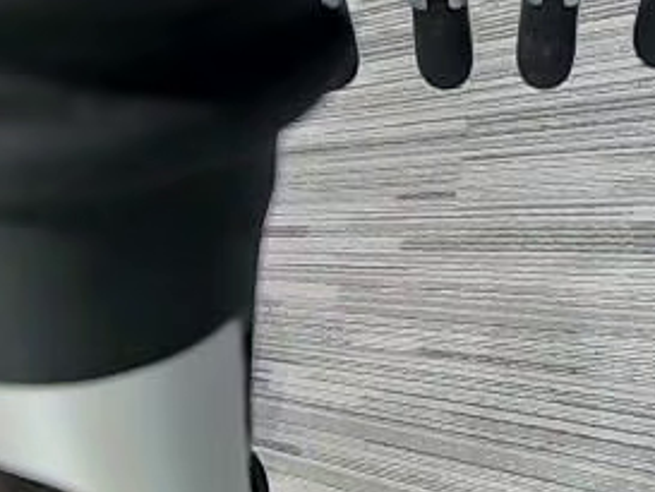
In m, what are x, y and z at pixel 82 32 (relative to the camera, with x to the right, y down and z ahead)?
(-0.017, -0.015, 0.056)

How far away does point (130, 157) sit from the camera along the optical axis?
2.38 inches

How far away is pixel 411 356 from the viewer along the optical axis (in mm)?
869

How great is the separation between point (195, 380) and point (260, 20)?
0.036 m

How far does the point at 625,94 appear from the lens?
0.737 m

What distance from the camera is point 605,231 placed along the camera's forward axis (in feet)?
2.380

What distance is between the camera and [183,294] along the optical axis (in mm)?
70

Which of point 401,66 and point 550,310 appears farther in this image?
point 401,66

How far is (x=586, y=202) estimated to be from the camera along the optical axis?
0.747m

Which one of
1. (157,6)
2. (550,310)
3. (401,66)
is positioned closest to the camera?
(157,6)

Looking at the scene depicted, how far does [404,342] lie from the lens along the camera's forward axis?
34.73 inches

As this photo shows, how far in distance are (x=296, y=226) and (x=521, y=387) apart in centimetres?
41.5

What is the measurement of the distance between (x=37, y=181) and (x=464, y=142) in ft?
2.756

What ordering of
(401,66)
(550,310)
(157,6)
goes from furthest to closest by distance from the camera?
(401,66) → (550,310) → (157,6)

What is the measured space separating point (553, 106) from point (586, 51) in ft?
0.219

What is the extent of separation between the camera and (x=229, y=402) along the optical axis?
84mm

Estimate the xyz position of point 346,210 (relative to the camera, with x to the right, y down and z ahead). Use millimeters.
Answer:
(27, -47, 988)

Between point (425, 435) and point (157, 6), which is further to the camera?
point (425, 435)

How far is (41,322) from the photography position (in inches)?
2.65

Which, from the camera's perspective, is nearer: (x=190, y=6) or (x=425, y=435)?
(x=190, y=6)

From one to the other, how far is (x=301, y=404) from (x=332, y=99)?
414mm

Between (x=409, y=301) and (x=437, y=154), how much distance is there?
179 mm

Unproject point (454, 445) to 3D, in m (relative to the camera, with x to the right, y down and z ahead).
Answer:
(0.138, 0.213, 0.807)
